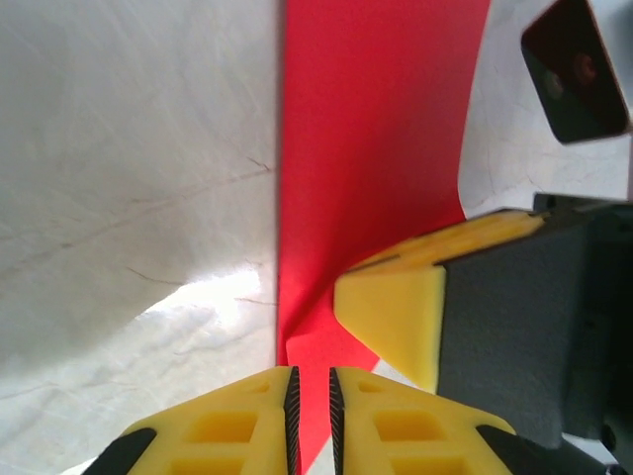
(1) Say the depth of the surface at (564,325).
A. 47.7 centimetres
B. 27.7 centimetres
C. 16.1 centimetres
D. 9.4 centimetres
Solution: D
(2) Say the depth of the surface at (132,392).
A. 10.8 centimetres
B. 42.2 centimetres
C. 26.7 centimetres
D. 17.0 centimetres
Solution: A
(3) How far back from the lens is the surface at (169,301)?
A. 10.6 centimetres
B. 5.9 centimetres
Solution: A
